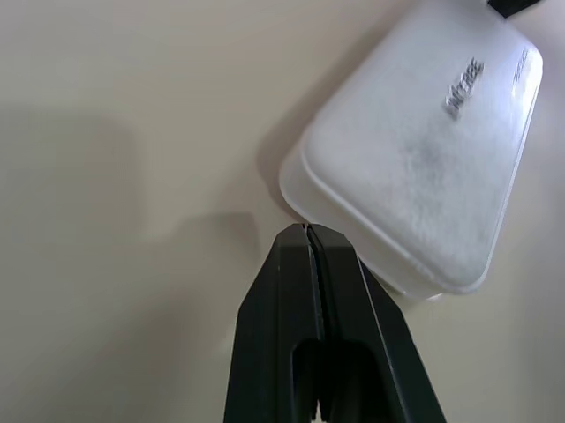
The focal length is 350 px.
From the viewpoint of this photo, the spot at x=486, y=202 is 5.0 inches away.
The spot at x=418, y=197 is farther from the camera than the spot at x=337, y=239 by 1.5 inches.
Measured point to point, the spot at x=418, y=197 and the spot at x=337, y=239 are 2.0 inches apart.
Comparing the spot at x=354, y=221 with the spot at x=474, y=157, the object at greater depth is the spot at x=474, y=157.
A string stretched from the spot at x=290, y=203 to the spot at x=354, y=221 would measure 1.0 inches.
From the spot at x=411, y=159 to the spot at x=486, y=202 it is 1.4 inches.
